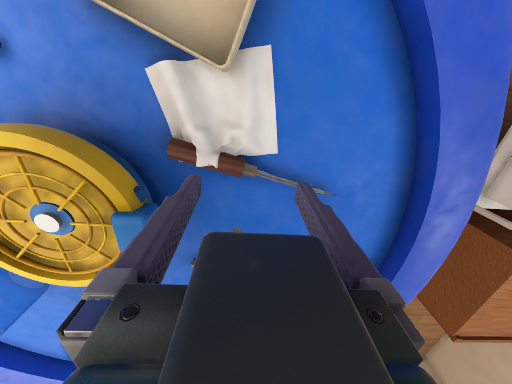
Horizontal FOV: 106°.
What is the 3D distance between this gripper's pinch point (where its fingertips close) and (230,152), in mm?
144

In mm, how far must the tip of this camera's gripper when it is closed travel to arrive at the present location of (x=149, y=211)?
179

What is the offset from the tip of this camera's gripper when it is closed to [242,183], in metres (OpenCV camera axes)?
(-0.017, -0.011, 0.164)

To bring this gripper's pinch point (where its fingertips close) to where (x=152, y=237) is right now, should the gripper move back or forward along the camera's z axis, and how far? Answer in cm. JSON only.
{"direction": "back", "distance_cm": 7.8}

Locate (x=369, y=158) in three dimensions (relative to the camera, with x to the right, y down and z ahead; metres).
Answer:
(0.186, -0.055, 0.321)

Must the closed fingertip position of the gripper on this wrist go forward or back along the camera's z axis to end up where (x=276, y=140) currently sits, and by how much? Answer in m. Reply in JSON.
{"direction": "forward", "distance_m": 0.132}

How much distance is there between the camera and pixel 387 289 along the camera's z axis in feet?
0.246

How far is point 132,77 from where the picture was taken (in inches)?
10.11

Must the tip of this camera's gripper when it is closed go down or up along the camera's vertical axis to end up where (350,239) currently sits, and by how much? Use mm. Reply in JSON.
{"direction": "down", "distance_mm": 29}

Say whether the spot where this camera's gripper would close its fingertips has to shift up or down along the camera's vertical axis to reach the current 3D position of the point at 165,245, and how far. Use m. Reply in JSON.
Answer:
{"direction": "down", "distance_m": 0.028}

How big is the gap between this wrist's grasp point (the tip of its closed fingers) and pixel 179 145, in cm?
15.9

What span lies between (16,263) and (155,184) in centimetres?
23.9

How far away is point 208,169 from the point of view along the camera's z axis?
319mm

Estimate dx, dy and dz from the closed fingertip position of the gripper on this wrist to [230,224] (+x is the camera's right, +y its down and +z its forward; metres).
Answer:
(-0.043, 0.065, 0.201)

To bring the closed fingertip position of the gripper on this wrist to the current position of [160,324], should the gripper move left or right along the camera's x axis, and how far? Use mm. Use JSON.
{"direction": "left", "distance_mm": 18}

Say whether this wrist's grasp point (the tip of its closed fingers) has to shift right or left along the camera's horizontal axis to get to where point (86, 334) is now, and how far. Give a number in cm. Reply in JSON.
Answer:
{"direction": "left", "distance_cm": 4.1}

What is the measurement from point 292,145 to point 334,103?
0.268ft

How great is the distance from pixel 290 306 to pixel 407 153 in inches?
15.09

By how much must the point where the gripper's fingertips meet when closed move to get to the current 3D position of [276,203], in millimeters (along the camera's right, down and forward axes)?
(43, 24, 184)

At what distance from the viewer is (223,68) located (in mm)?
216
